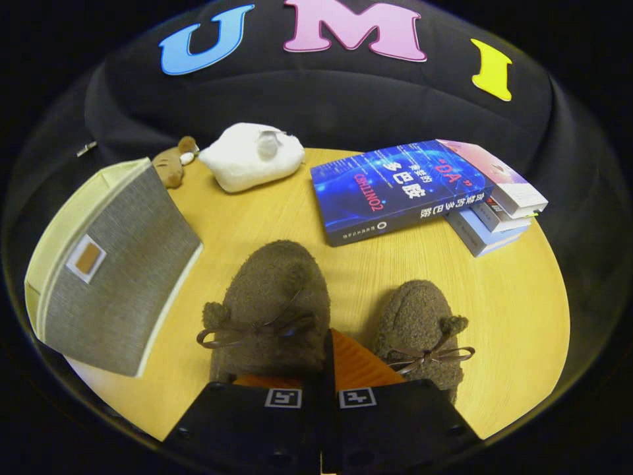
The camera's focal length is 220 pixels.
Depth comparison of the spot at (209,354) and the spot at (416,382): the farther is the spot at (209,354).
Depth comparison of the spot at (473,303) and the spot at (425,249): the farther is the spot at (425,249).
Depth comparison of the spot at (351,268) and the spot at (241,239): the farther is the spot at (241,239).
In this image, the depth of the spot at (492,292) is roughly two hundred twenty-one millimetres.
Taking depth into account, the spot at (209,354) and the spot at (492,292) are three hundred eighty-two millimetres apart.
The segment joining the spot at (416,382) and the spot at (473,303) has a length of two hundred twenty-nine millimetres.
